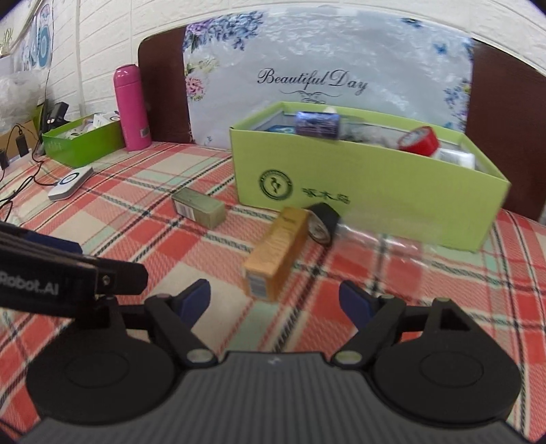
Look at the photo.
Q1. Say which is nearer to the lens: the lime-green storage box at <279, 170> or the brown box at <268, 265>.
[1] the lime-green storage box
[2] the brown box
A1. 2

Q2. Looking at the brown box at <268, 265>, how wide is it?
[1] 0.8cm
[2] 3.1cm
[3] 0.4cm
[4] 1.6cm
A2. 2

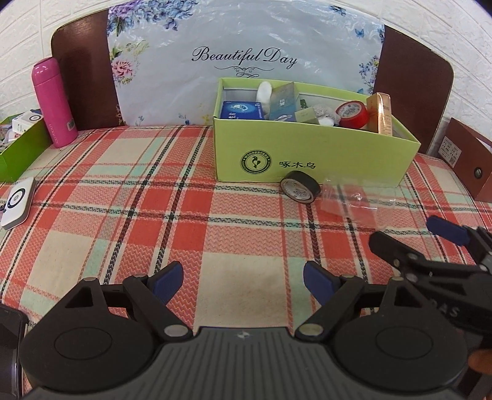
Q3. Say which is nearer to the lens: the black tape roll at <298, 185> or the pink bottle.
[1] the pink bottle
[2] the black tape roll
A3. 2

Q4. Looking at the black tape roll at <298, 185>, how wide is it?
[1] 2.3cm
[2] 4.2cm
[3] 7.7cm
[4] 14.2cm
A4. 2

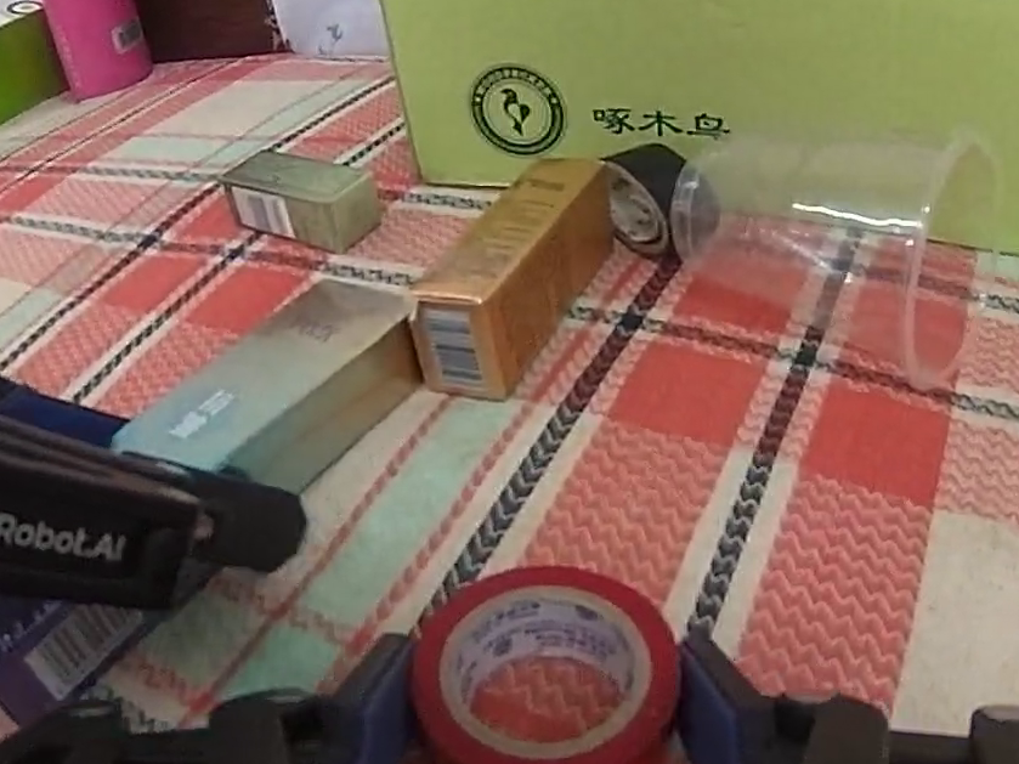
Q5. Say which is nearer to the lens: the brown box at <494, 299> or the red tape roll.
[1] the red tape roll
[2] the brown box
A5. 1

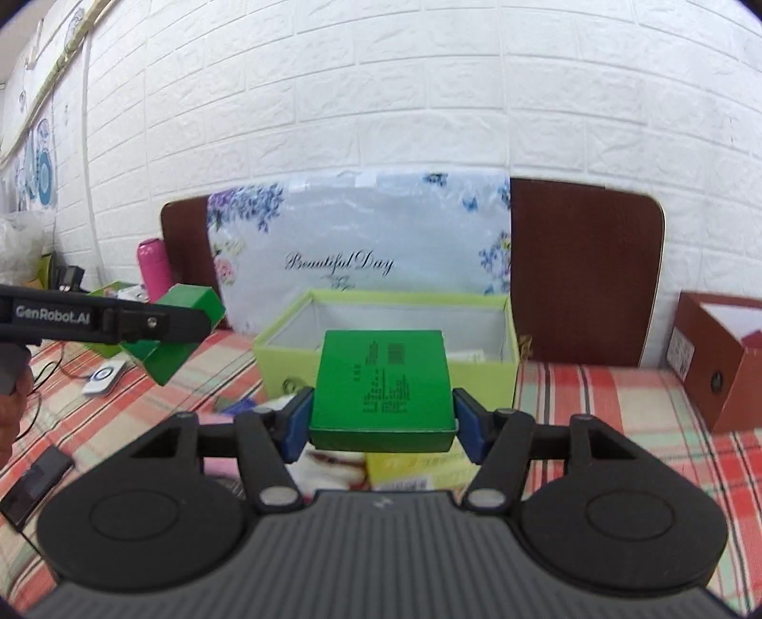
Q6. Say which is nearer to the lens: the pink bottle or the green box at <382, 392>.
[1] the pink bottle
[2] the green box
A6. 2

